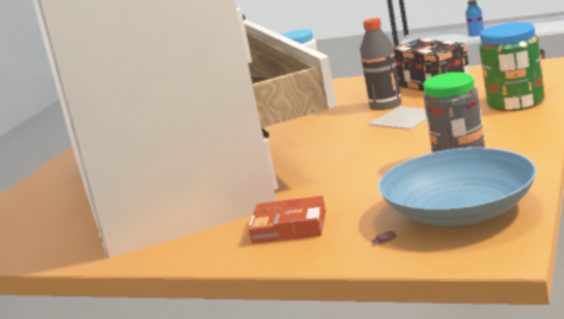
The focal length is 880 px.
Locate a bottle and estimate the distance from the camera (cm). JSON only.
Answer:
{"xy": [379, 67], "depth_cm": 149.4}

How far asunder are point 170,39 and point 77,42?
0.115m

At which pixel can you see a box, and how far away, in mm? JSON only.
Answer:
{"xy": [428, 60], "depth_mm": 1536}

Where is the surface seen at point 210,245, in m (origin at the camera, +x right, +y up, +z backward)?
(-0.091, -0.110, -1.131)

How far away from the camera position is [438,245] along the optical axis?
1.017 metres

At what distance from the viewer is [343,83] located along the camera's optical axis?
173.1cm

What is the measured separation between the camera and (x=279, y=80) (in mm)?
1185

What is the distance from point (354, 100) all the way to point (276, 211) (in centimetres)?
52.8

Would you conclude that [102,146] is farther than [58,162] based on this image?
No

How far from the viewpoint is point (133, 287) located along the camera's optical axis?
1.092 metres

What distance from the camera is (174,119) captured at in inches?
44.41

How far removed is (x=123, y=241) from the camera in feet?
3.778

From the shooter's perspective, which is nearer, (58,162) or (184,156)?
(184,156)

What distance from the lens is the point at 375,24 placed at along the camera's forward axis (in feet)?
4.866

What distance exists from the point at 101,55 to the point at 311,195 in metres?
0.351

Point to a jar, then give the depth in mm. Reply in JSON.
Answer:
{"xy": [454, 112], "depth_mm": 1187}

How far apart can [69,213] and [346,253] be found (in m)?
0.498

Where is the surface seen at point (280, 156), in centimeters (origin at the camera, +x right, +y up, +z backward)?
(-0.2, 0.6, -140.1)

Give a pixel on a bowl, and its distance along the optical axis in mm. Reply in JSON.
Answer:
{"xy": [458, 185], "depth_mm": 1142}

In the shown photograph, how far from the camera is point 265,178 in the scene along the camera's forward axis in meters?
1.189
